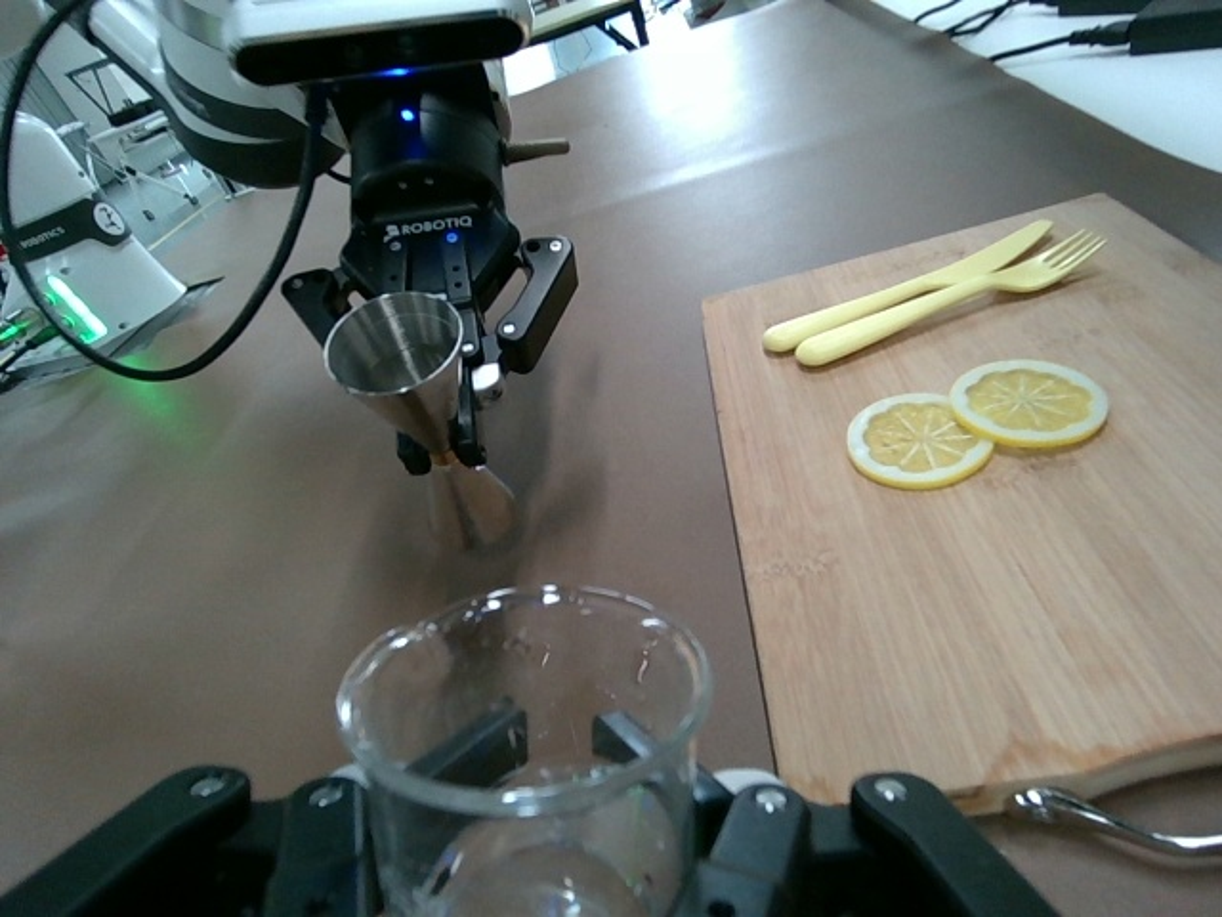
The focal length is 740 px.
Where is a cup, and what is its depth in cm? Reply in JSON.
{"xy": [520, 726], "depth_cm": 14.3}
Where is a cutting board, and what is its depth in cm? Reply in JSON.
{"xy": [1003, 631], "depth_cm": 23.2}
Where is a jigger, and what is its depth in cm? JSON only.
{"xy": [392, 352], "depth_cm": 26.3}
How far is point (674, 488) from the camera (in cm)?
36.2
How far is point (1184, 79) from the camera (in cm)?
55.3
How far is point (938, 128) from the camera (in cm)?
61.3
